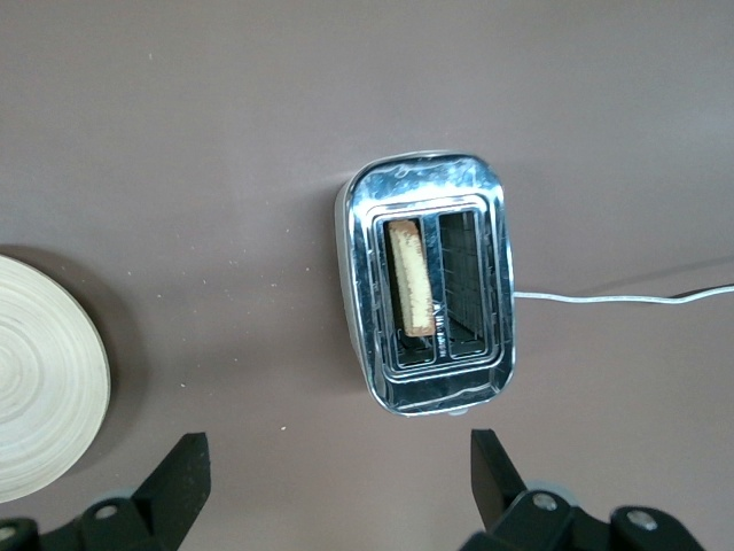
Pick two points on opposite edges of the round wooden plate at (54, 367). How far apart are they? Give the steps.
Actual size ≈ 24.4 cm
Edges: (55, 282), (55, 480)
Size in the image = 480 − 282 = 198 px
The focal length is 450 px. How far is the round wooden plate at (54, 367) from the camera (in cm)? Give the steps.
Distance from the camera = focal length × actual size / size in the image = 450 × 24.4 / 198 = 55.5 cm
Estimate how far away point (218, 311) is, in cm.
56.3
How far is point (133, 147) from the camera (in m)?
0.524
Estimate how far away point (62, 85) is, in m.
0.506
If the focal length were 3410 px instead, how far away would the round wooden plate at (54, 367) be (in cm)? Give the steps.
Distance from the camera = focal length × actual size / size in the image = 3410 × 24.4 / 198 = 420.2 cm
